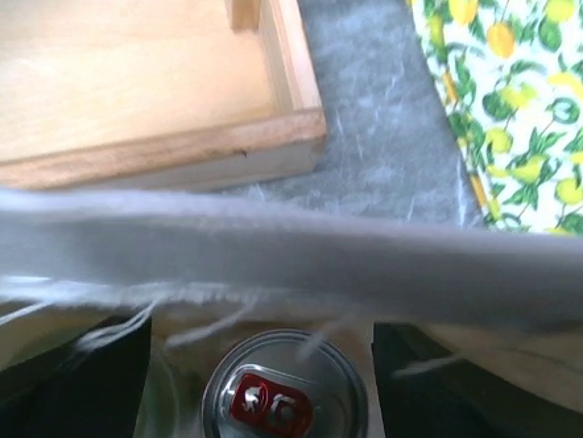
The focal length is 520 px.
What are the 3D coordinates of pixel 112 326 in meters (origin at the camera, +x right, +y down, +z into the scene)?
(-0.043, 0.026, 0.122)

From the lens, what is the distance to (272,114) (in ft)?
1.037

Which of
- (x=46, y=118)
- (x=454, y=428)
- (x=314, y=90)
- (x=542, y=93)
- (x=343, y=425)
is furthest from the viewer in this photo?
(x=542, y=93)

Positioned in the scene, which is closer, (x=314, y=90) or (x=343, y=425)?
(x=343, y=425)

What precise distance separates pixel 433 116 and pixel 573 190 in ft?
0.322

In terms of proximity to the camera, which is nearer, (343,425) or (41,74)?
(343,425)

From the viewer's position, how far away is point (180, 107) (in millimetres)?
311

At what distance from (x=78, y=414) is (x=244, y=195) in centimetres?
21.9

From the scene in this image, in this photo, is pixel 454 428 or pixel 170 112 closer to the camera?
pixel 454 428

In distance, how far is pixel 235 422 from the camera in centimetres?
15.2

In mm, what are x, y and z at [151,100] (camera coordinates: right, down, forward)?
(-83, -70, 310)

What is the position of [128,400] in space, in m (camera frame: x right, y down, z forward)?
(-0.041, 0.046, 0.126)

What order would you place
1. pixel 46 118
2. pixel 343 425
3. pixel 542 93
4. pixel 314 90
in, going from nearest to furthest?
pixel 343 425, pixel 314 90, pixel 46 118, pixel 542 93

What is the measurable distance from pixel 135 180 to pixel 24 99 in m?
0.099

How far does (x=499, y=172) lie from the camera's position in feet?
1.054

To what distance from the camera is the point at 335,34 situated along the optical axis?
0.342m

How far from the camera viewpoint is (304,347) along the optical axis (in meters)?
0.159

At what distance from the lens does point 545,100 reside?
13.32 inches

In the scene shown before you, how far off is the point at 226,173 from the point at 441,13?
17.8 centimetres

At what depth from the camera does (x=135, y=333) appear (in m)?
0.132

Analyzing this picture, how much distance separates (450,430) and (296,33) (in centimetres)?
23.8

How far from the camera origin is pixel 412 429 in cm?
10.3

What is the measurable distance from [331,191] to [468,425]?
0.245 meters
